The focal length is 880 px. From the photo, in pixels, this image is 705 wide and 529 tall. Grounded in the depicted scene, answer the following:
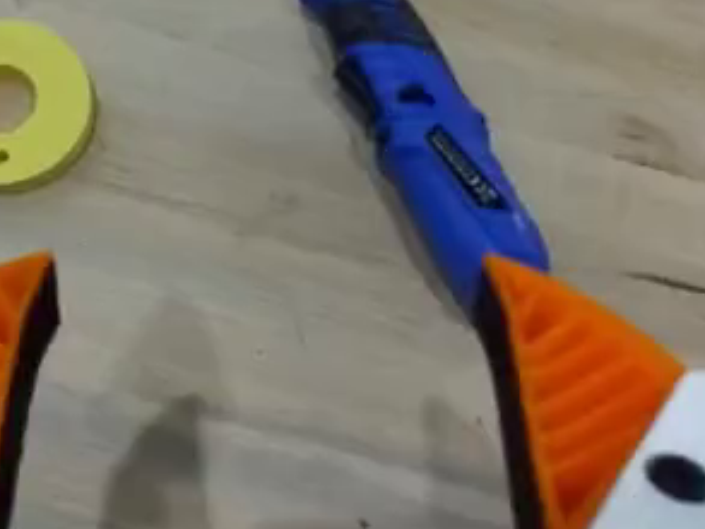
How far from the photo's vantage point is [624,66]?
0.492 meters

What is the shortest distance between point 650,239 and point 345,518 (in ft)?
0.687

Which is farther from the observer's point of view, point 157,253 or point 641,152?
point 641,152

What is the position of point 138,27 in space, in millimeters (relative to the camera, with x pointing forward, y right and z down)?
(446, -112, -125)

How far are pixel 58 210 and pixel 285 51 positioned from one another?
14.4 cm

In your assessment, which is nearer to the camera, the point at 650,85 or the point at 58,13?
the point at 58,13

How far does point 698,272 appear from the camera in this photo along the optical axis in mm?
468

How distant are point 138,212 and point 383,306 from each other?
0.421ft

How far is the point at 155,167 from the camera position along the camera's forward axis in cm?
42.9

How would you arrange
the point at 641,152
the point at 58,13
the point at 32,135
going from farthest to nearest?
the point at 641,152
the point at 58,13
the point at 32,135

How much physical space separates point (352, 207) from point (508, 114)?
10.0 centimetres

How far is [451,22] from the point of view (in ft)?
1.575

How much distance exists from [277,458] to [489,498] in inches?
3.89

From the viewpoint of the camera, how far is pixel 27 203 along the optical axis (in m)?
0.413

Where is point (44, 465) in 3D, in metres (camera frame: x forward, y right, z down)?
(0.385, -0.138, 0.091)

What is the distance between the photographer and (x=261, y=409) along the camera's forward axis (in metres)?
0.410

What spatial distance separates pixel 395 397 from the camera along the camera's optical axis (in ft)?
1.388

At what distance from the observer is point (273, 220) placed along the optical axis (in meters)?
0.434

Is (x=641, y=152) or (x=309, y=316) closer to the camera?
(x=309, y=316)

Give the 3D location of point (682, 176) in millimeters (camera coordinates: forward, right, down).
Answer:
(481, 169, -46)

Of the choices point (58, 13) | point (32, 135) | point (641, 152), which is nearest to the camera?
point (32, 135)

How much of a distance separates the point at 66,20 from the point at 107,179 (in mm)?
92

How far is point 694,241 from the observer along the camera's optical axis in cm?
47.2
